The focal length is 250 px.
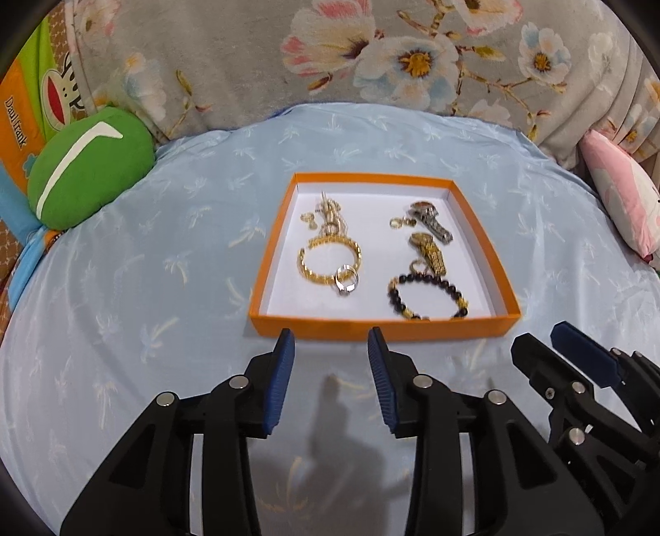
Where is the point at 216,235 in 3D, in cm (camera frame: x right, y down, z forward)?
(-13.2, -3.8, 27.2)

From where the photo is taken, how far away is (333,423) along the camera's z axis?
0.142 meters

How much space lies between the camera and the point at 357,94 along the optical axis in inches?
17.09

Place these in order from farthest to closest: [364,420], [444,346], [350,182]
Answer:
[350,182]
[444,346]
[364,420]

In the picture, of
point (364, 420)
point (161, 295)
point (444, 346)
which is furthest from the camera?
point (161, 295)

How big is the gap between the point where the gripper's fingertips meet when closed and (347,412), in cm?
6.4

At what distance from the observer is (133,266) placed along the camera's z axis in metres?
0.243

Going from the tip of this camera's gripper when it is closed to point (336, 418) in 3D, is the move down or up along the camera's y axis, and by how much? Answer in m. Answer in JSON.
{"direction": "down", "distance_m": 0.063}

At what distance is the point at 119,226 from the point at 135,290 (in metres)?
0.179

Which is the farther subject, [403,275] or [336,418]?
[403,275]

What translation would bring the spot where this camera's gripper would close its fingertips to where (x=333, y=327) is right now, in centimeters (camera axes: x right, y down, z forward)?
(0.3, 0.5, 3.7)

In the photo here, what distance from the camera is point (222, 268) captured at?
237 mm

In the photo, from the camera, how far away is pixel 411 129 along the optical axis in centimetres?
40.1

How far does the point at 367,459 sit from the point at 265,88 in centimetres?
58.8

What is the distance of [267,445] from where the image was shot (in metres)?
0.131

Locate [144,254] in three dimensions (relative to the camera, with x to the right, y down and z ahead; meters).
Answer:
(-0.230, -0.017, 0.256)

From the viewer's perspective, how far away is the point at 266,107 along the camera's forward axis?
455mm

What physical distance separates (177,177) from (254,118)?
0.732ft

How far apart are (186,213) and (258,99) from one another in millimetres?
311

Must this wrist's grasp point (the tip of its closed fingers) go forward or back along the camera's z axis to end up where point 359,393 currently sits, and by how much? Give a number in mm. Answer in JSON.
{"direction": "forward", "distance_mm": 25}

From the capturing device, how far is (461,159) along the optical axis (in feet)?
1.200

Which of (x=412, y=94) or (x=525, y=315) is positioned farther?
(x=412, y=94)

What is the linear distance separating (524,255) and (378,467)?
10.55 inches

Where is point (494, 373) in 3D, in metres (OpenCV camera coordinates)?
(0.128, 0.082, 0.154)

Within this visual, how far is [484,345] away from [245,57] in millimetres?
577

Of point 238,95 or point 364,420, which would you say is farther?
point 238,95

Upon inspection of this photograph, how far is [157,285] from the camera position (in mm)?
222
